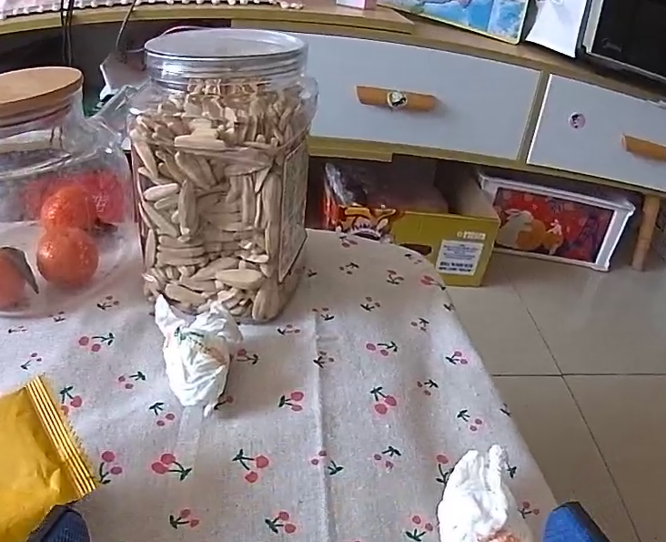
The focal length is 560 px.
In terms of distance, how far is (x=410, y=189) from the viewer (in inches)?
40.21

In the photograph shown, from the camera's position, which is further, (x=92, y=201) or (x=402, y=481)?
(x=92, y=201)

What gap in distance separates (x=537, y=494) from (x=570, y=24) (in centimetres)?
80.3

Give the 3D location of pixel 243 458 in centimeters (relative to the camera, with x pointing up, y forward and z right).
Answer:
(-8.2, 23.6, -4.0)

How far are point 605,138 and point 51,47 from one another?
967 mm

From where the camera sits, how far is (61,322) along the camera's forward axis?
0.963ft

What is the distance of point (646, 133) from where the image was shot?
0.895m

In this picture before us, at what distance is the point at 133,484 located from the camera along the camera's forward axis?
21.8cm

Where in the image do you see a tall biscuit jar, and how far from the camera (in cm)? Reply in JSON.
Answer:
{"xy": [218, 182], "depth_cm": 28.1}

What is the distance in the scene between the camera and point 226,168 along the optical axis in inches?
10.84

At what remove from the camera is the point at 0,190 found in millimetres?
272

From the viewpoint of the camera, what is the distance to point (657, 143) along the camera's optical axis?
0.908m

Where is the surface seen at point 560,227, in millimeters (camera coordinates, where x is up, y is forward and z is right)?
(96, 1043, 446)

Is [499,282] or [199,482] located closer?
[199,482]

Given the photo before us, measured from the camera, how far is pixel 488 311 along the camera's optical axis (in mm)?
900

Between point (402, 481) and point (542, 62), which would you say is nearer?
point (402, 481)

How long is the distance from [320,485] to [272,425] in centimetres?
3.9

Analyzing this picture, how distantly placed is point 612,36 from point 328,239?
2.199ft
